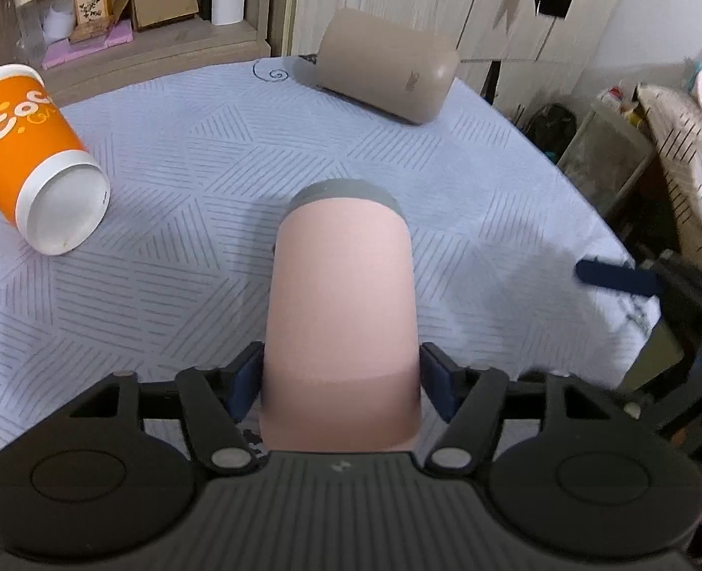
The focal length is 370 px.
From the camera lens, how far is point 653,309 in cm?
24.4

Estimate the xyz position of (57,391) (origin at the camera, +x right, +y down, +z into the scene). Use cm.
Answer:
(-14.1, 5.5, 13.5)

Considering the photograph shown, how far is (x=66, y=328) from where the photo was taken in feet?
0.50

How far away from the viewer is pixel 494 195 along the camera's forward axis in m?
0.27

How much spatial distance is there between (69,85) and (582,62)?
1.46 meters

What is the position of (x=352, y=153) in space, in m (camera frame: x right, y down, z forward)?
(0.001, -0.094, 0.257)

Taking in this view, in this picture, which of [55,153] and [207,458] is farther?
[55,153]

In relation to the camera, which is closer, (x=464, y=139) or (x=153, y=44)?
(x=464, y=139)

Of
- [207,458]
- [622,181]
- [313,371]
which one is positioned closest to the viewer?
[207,458]

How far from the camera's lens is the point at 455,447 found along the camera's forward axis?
64 millimetres

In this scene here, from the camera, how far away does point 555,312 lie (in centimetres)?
22.0

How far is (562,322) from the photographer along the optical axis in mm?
217

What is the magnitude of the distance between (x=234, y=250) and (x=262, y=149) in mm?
87

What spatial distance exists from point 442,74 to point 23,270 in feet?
1.03

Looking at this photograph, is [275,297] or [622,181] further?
[622,181]

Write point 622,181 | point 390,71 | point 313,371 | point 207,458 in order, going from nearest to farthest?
1. point 207,458
2. point 313,371
3. point 390,71
4. point 622,181

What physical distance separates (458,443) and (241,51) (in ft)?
2.05

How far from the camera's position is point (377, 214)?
146 millimetres

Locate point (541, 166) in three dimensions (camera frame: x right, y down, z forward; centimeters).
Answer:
(18.2, -11.0, 31.0)

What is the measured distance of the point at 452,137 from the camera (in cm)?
29.5

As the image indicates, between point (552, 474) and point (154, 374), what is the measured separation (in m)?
0.16

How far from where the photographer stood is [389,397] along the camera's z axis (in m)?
0.11

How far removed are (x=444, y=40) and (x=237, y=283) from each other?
242 mm
